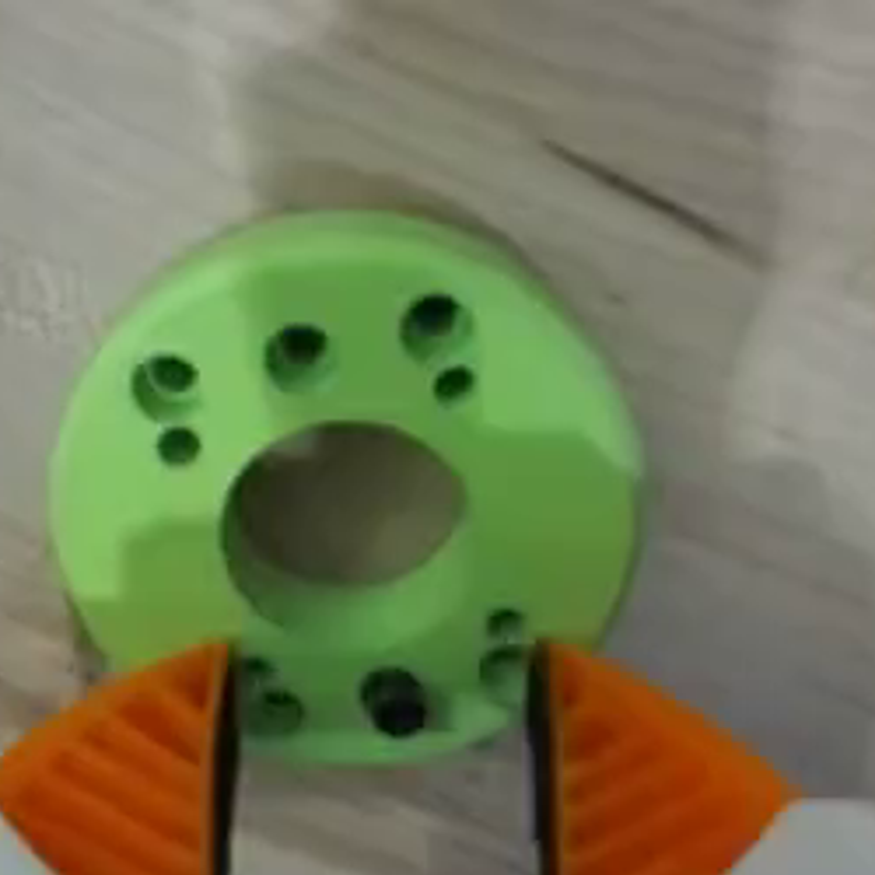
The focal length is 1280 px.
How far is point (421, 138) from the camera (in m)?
0.180
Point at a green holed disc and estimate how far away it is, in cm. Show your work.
Pixel: (351, 351)
Opposite edges: (105, 337), (601, 635)
Apparent size = √((601 − 105)² + (635 − 337)²) = 579 px
True size ≈ 8.6 cm
Distance from the camera = focal length × true size ÷ apparent size = 1280 × 8.6 ÷ 579 = 19.0 cm
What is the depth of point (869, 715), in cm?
22.8
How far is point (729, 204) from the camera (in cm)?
18.3
